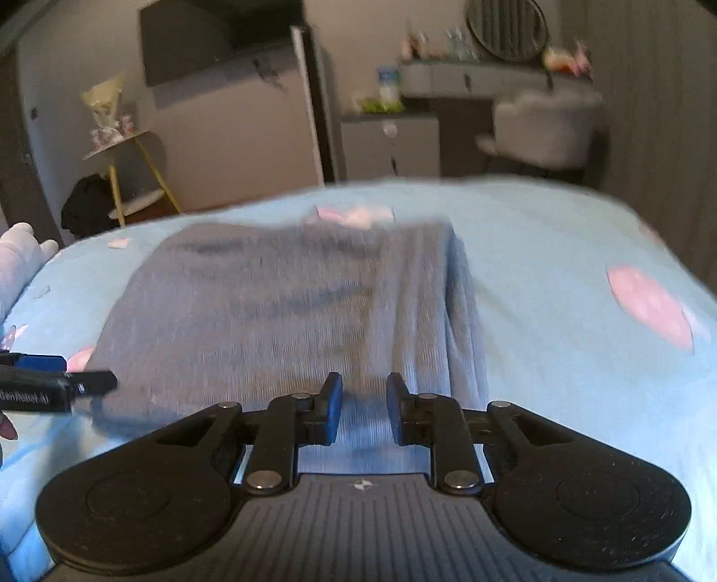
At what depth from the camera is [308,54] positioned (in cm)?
116.4

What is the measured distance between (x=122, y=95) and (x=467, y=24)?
6.080 ft

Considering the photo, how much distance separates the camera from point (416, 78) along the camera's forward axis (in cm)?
113.0

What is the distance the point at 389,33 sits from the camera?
1222 mm

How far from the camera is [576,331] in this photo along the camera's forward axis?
257mm

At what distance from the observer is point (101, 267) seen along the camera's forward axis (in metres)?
0.45

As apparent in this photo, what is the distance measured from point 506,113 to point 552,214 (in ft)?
2.68

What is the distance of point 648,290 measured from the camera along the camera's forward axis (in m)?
0.30

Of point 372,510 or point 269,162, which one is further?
point 269,162

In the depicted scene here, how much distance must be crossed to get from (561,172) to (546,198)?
0.94 meters

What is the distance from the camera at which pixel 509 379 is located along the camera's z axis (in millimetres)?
226

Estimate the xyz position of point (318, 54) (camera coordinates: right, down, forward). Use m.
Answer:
(-0.210, -1.121, 1.186)

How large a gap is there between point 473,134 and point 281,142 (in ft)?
3.31

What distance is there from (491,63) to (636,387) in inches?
54.18

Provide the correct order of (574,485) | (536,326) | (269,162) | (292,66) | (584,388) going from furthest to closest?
(269,162) → (292,66) → (536,326) → (584,388) → (574,485)

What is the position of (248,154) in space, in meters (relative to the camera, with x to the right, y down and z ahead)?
(-0.654, -0.845, 1.674)

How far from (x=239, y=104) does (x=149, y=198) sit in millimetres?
770

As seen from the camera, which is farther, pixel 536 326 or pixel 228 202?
pixel 228 202

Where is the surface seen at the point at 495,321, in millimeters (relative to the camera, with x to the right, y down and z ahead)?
(113, 15, 276)

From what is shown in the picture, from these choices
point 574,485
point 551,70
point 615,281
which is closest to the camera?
point 574,485

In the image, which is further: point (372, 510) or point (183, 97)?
point (183, 97)

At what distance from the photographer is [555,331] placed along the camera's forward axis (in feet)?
0.84

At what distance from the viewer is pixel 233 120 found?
5.100ft
